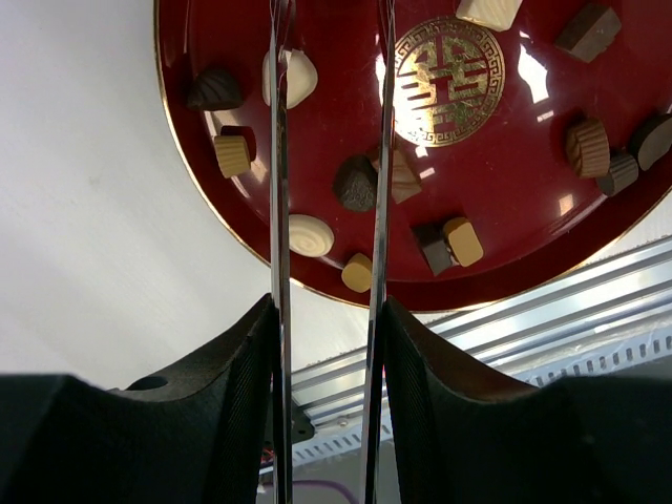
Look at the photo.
[request] To keep a tool well away from the round gold medallion near [448, 60], on which side of the chocolate near [215, 91] should it wait, right or left in the image?
[reply] left
[request] If crop_x is updated from the round gold medallion near [448, 60]'s center x to the chocolate near [215, 91]'s center x, does the crop move toward the right or left?
[reply] left
